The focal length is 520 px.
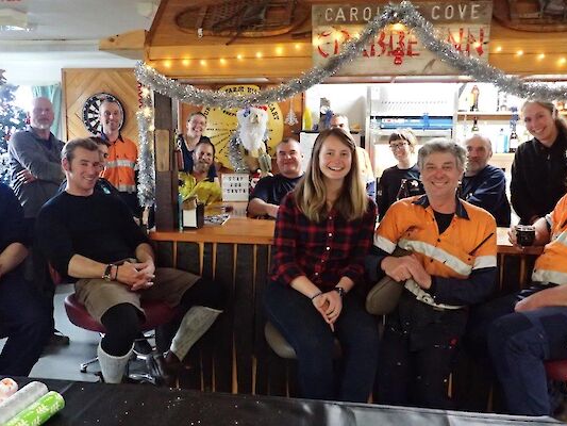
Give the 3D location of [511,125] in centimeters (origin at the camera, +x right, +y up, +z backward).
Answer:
(259, 100, -594)

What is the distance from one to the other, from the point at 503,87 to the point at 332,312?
1.33m

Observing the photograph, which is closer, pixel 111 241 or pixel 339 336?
pixel 339 336

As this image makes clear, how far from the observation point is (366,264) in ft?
7.50

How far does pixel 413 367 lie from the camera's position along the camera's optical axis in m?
2.28

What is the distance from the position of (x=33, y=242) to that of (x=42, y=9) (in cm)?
297

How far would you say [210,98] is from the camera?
2668mm

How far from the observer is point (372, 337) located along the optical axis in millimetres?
2129

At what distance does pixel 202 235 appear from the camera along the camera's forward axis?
2.72 metres

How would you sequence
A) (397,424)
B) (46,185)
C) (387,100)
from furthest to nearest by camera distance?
1. (387,100)
2. (46,185)
3. (397,424)

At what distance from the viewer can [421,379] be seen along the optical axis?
7.23 ft

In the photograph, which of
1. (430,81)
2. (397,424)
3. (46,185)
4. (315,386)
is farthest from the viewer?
(46,185)

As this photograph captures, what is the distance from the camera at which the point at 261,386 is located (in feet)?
8.91

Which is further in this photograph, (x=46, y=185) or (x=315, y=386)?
(x=46, y=185)

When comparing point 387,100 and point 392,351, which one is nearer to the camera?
point 392,351

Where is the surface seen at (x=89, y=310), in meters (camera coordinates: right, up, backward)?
(-0.86, -0.43, -2.32)

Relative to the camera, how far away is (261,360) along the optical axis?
8.88 ft

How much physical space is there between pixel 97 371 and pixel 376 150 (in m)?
4.03

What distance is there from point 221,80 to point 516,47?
1481mm

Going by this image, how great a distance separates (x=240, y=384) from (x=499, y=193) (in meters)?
1.89

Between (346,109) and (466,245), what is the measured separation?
14.4ft

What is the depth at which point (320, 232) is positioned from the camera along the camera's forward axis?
232 cm

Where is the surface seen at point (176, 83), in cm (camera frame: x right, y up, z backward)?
(-54, 65, -263)
